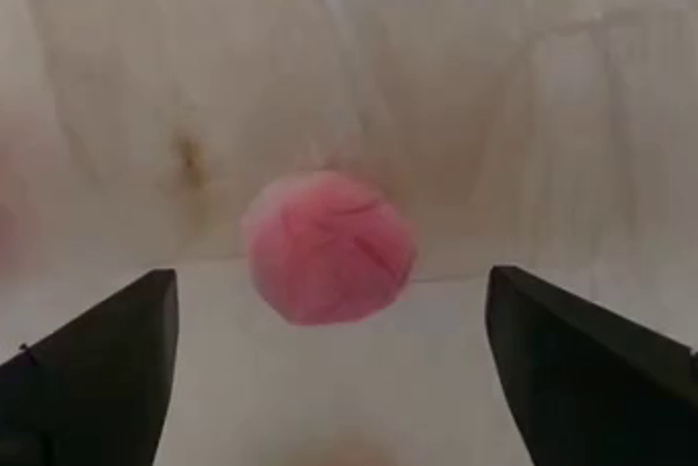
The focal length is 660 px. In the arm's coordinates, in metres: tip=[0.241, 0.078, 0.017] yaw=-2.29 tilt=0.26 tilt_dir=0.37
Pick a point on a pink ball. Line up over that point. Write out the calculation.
Pink ball: pixel (324, 247)
Spot straight below the gripper: (334, 284)
Error right in the picture ~ -0.002 m
Error up in the picture ~ 0.006 m
Picture right, in the arm's axes = (cos(yaw), sin(yaw)) = (cos(-2.29), sin(-2.29)) = (-0.659, -0.752)
Picture up, in the arm's axes = (-sin(yaw), cos(yaw)) = (0.752, -0.659)
Move = error right * picture right + error up * picture up = -0.002 * (-0.659, -0.752) + 0.006 * (0.752, -0.659) = (0.006, -0.002) m
New position = tip + move = (0.241, 0.078) + (0.006, -0.002) = (0.247, 0.076) m
Distance to move = sqrt(0.006**2 + (-0.002)**2) = 0.006 m
Lined up already (within 0.02 m)? 0.006 < 0.02, so yes
